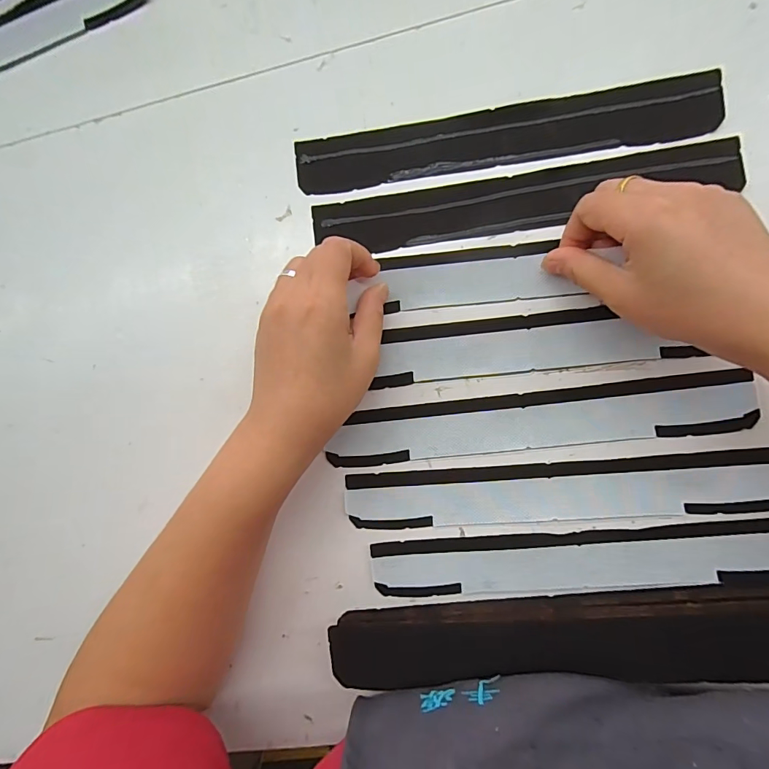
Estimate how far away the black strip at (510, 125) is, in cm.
27.7
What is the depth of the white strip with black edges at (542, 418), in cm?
27.9
